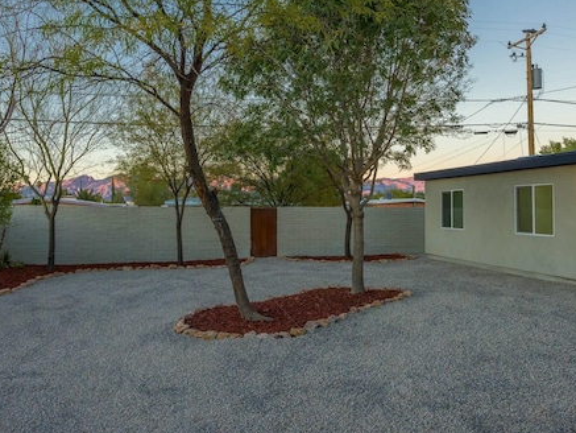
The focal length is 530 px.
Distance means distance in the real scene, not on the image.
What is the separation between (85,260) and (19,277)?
8.79ft

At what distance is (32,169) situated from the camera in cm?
1104

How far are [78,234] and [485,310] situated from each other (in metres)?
9.44

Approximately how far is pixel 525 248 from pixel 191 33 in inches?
310

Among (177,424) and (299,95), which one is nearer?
(177,424)

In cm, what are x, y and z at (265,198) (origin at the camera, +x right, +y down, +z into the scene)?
(-79, -63, 1860)

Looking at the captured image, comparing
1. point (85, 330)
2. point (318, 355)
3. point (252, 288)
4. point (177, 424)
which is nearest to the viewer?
point (177, 424)

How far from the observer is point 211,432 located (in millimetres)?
3323

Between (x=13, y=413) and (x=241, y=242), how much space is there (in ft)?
34.9

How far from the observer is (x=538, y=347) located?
5.09m

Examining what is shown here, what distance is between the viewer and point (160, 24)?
459 cm

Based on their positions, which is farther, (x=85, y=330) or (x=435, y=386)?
(x=85, y=330)

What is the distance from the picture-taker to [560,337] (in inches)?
215

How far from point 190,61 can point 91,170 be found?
7.87 metres

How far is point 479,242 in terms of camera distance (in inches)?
457

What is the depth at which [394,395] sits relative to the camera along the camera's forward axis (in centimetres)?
395

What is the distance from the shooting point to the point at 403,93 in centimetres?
721

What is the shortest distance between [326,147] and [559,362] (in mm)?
4209

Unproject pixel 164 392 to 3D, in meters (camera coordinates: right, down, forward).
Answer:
(-0.93, 1.31, 4.01)

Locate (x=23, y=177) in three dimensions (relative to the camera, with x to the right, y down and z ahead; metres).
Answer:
(-5.04, -0.74, 9.91)

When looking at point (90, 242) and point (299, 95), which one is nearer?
point (299, 95)

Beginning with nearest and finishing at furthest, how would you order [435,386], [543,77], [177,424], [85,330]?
[177,424] → [435,386] → [85,330] → [543,77]

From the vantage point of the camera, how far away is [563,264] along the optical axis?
932 cm
